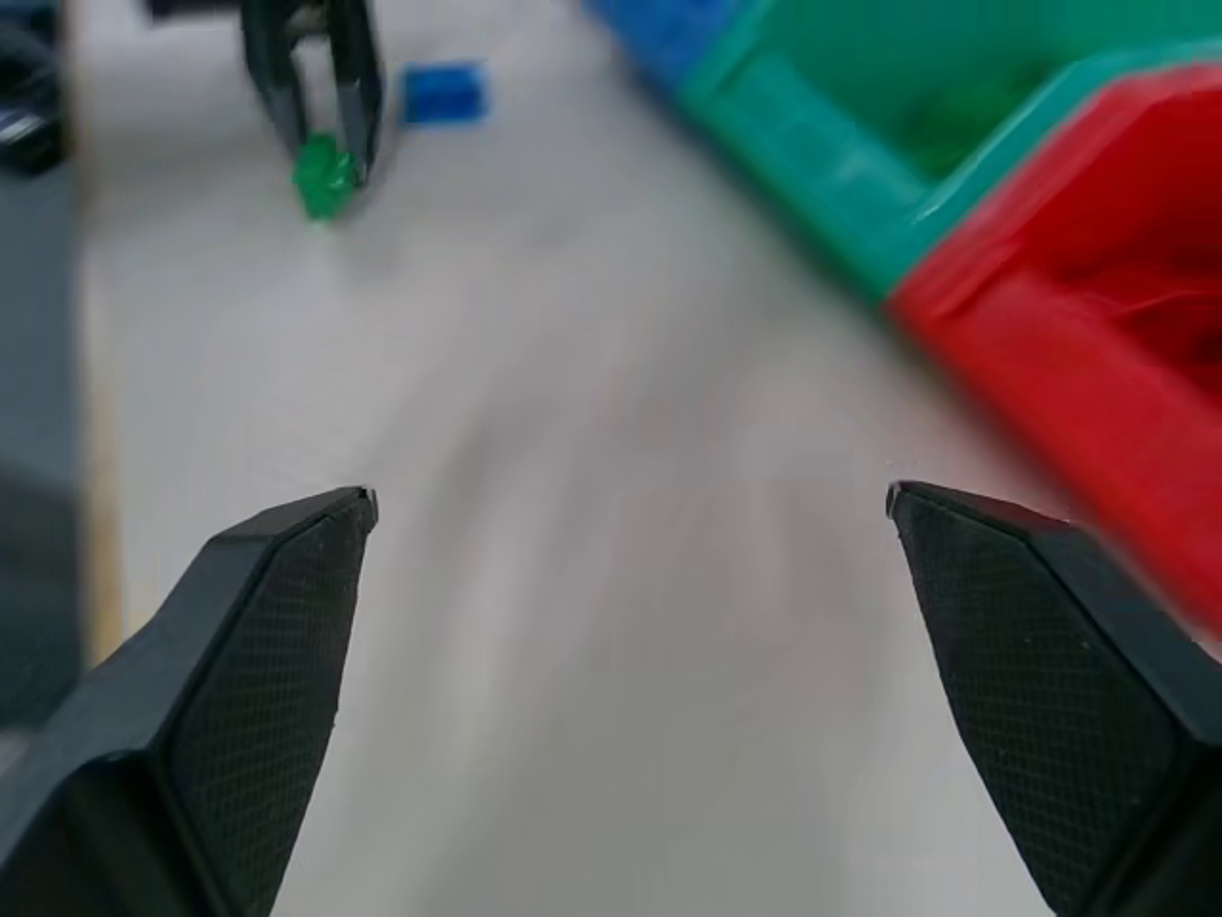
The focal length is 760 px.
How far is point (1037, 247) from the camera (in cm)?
17.9
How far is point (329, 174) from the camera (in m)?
0.244
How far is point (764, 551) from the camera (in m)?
0.170
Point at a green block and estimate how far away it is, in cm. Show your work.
Position in the image: (325, 172)
Opposite edges: (309, 138), (340, 210)
Size in pixels = √((340 - 309)² + (210 - 138)²) = 78 px
Real size ≈ 2.6 cm
Distance = focal length · real size / size in pixels = 760 · 2.6 / 78 = 25.3 cm
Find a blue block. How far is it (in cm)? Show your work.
Position in the image: (443, 94)
Opposite edges: (403, 93), (485, 93)
Size in pixels = 485 - 403 = 82 px
Real size ≈ 3.1 cm
Distance = focal length · real size / size in pixels = 760 · 3.1 / 82 = 28.7 cm
